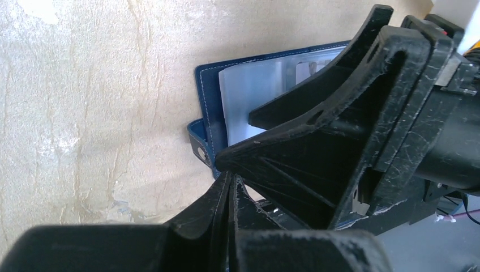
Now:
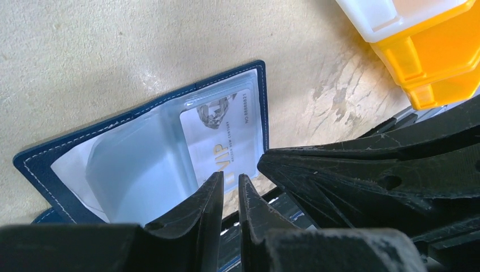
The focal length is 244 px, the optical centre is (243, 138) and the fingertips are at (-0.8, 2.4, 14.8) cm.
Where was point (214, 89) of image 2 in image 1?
[322, 52]
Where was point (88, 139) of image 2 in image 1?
[234, 65]
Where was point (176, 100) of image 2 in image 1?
[295, 56]
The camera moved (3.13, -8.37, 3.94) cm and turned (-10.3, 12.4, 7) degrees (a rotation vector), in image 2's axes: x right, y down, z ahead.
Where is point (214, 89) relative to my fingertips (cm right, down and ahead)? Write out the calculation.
Match in image 1: (322, 52)
Lens distortion: small
Without the rotation = (322, 52) rotated by (10.3, -12.4, -7) degrees = (257, -3)
Parallax in y = -3 - 89 = -92 px
Pixels from centre = -3 - 138 = -141 px
Depth = (focal length * move down - pixels from centre * move ahead) / parallax = (244 * (-8.37) - (-141) * 3.94) / (-92) = (-2042.28 - (-555.54)) / (-92) = -1486.74 / (-92) = 16.2 cm
Right of the camera = (x - centre x) * depth / focal length = (214 - 243) * 16.2 / 244 = -1.9 cm
Down from the camera = (y - centre y) * depth / focal length = (89 - 138) * 16.2 / 244 = -3.3 cm
From the fingertips = (right, down, depth) - fingertips = (-1.9, -3.3, 16.2) - (-0.8, 2.4, 14.8) = (-1.1, -5.7, 1.4) cm
Between the fingers? no
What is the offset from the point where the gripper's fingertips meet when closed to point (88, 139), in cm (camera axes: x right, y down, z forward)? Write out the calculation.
Match in image 1: (234, 65)
Lens distortion: small
Without the rotation = (234, 65) rotated by (10.3, -12.4, -7) degrees = (164, 15)
Parallax in y = 15 - 139 = -124 px
Pixels from centre = 15 - 138 = -123 px
Depth = (focal length * move down - pixels from centre * move ahead) / parallax = (244 * (-8.37) - (-123) * 3.94) / (-124) = (-2042.28 - (-484.62)) / (-124) = -1557.66 / (-124) = 12.6 cm
Right of the camera = (x - centre x) * depth / focal length = (88 - 243) * 12.6 / 244 = -8.0 cm
Down from the camera = (y - centre y) * depth / focal length = (139 - 138) * 12.6 / 244 = 0.1 cm
From the fingertips = (right, down, depth) - fingertips = (-8.0, 0.1, 12.6) - (-0.8, 2.4, 14.8) = (-7.2, -2.3, -2.2) cm
Between the fingers? no
